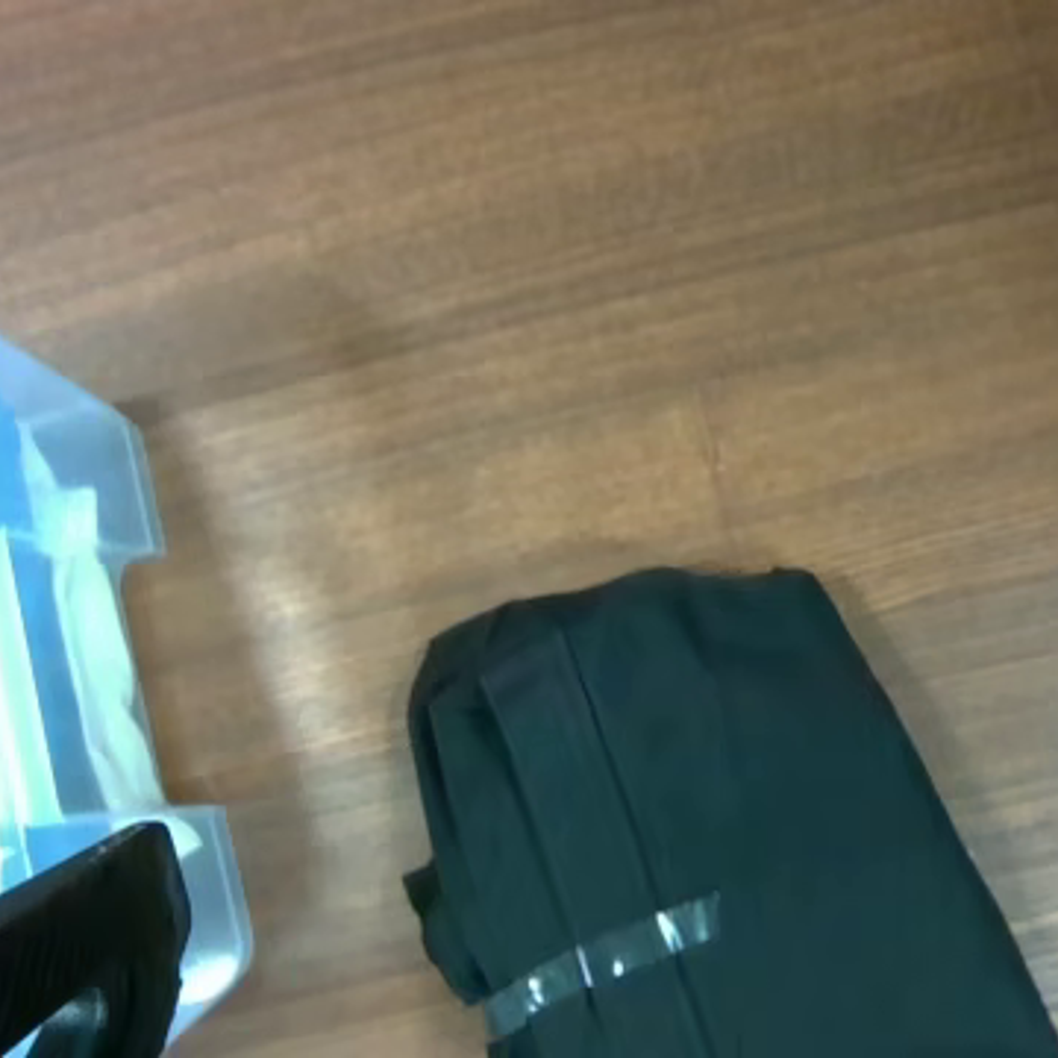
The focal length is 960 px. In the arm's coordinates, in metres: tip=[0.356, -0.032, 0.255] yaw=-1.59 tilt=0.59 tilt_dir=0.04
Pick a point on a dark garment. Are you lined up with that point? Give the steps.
Dark garment: pixel (668, 762)
Spot straight below the gripper: (691, 740)
Error right in the picture ≈ -0.007 m
Error up in the picture ≈ -0.007 m
Picture right, in the arm's axes = (cos(yaw), sin(yaw)) = (cos(-1.59), sin(-1.59)) = (-0.019, -1.000)
Picture up, in the arm's axes = (-sin(yaw), cos(yaw)) = (1.000, -0.019)
Move = error right · picture right + error up · picture up = -0.007 · (-0.019, -1.000) + (-0.007) · (1.000, -0.019) = (-0.007, 0.007) m
Goal = tip + move = (0.356, -0.032) + (-0.007, 0.007) = (0.349, -0.025) m
Distance to move = √((-0.007)² + 0.007²) = 0.010 m
Lined up (within 0.02 m)? 0.010 < 0.02, so yes
